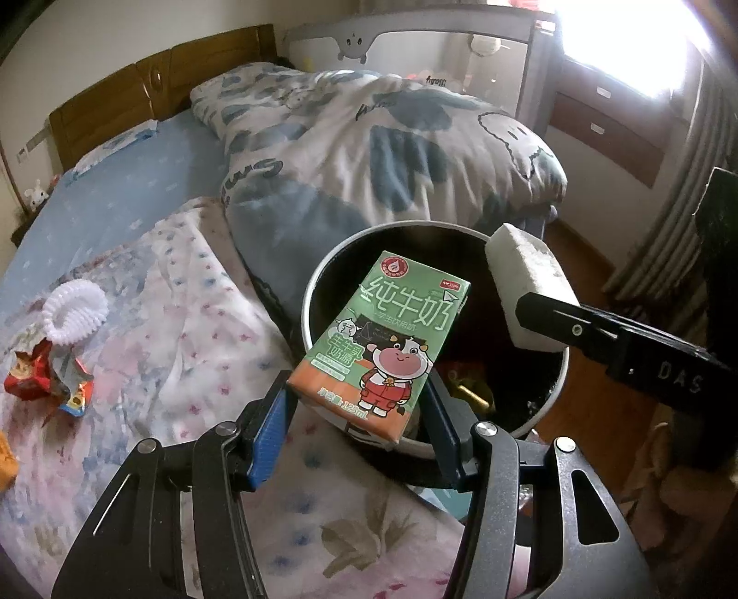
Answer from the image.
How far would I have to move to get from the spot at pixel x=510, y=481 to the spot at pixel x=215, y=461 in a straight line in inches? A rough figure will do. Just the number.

3

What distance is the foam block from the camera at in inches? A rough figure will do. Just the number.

5

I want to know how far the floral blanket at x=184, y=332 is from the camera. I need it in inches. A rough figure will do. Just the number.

8

